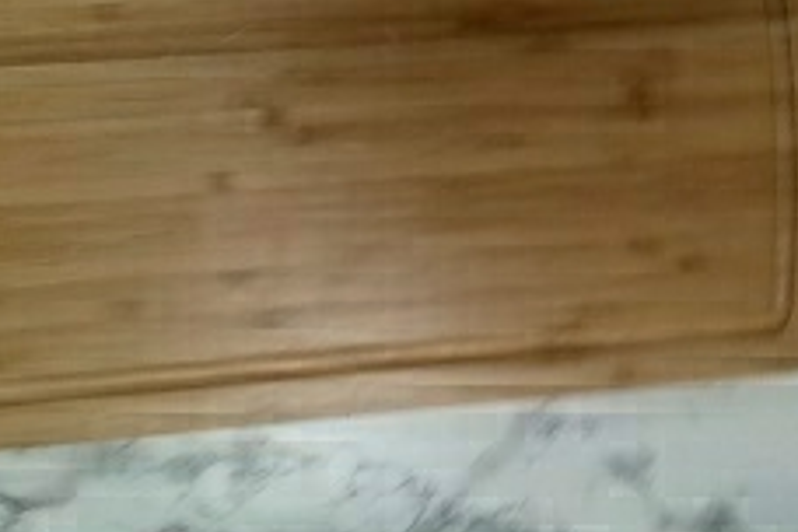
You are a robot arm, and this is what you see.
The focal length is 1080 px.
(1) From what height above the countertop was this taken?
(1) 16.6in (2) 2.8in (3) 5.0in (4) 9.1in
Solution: (1)
